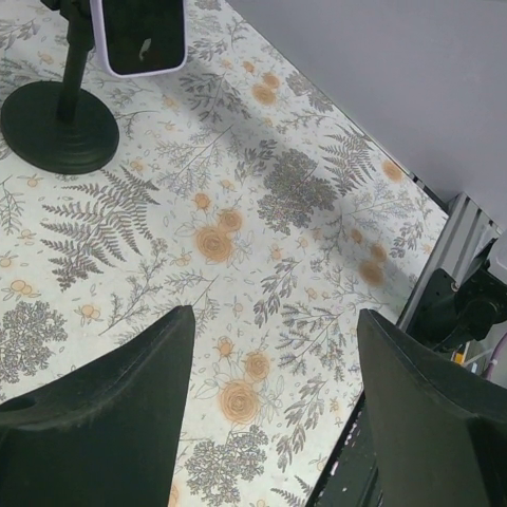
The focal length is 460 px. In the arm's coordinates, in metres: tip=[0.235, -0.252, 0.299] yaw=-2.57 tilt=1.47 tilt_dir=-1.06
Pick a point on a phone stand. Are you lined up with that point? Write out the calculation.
Phone stand: at (56, 121)
Going straight down, the gripper lands at: (111, 455)
Offset right in the image ~ -0.119 m
Offset up in the image ~ 0.299 m
Image right, in the arm's axes = (cos(yaw), sin(yaw)) = (cos(-2.57), sin(-2.57)) = (-0.841, -0.541)
Image up, in the arm's axes = (-sin(yaw), cos(yaw)) = (0.541, -0.841)
Move = offset right * image right + offset up * image up = -0.119 * (-0.841, -0.541) + 0.299 * (0.541, -0.841) = (0.262, -0.187) m
New position = tip + move = (0.235, -0.252) + (0.262, -0.187) = (0.497, -0.439) m
Distance to move = sqrt(0.262**2 + (-0.187)**2) = 0.322 m
Lined up (within 0.02 m)? 0.322 >= 0.02, so no
